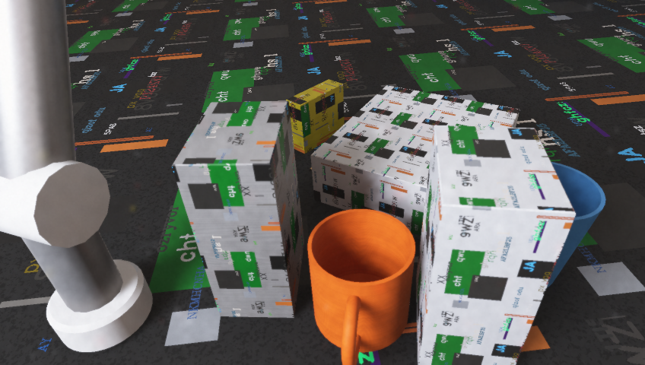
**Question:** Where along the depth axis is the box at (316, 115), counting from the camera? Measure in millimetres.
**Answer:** 578

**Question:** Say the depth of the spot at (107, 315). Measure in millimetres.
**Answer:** 345

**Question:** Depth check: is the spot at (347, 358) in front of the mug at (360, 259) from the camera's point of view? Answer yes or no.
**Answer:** yes

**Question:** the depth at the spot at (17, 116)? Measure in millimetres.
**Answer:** 268

